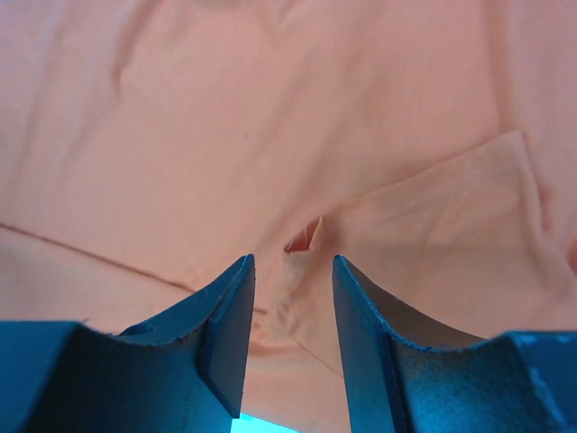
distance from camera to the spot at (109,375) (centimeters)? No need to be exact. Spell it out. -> Four centimetres.
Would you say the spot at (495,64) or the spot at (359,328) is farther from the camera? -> The spot at (495,64).
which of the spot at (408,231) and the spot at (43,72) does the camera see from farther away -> The spot at (43,72).
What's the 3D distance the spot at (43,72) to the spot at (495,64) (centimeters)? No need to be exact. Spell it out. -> Thirty-three centimetres.
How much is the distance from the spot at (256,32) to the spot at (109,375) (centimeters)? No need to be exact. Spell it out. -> Twenty-two centimetres.
